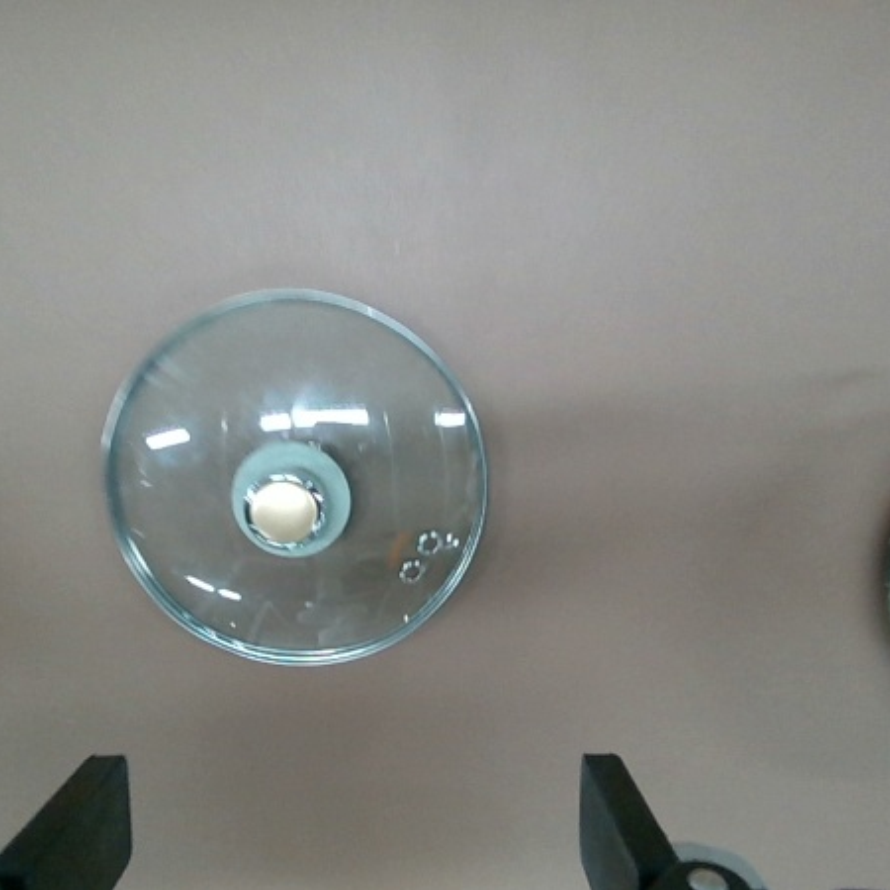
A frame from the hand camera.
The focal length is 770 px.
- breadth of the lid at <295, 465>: 23.6 cm.
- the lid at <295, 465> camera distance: 44.4 cm.
